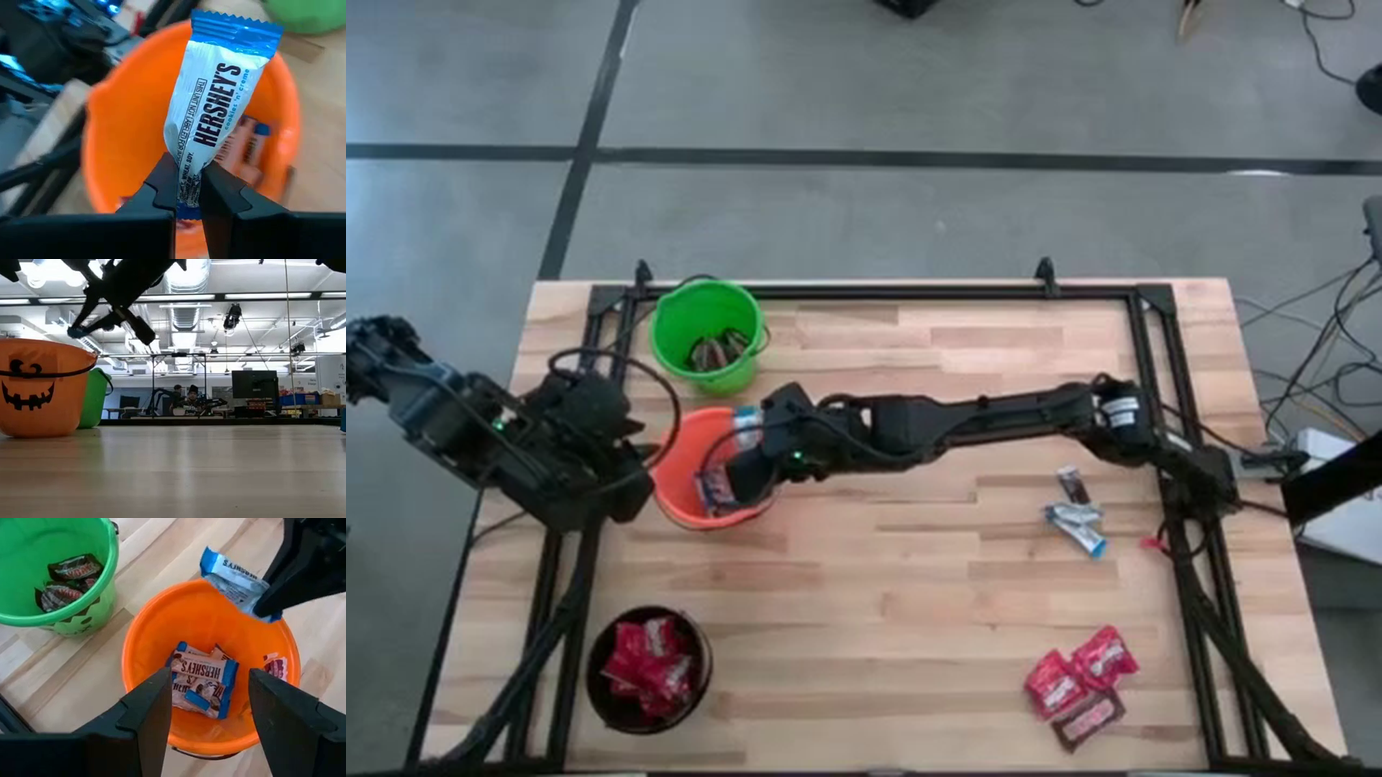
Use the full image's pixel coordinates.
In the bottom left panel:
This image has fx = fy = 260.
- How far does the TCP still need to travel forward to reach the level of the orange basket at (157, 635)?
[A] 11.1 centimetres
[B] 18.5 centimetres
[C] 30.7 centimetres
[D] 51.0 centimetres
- B
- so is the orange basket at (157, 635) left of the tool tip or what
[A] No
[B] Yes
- B
